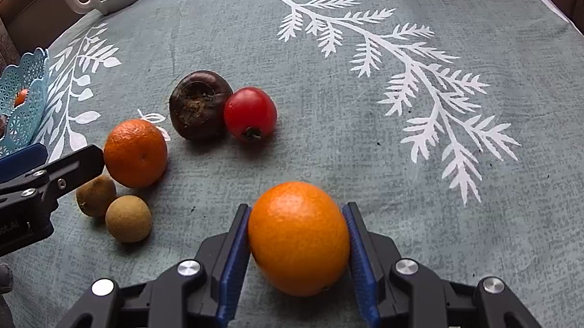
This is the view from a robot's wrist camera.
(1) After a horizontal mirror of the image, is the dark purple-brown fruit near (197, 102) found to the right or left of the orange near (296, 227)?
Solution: right
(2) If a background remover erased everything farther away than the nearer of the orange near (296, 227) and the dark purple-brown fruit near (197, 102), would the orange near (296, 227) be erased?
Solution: no
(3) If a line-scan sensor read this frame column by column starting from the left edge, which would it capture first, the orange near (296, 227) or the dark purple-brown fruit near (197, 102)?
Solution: the dark purple-brown fruit
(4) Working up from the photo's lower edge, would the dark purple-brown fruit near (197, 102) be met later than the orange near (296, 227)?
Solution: yes
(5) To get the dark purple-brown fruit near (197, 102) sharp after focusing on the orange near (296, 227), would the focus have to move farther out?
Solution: yes
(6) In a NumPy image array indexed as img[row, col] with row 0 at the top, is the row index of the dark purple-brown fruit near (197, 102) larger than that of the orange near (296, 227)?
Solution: no
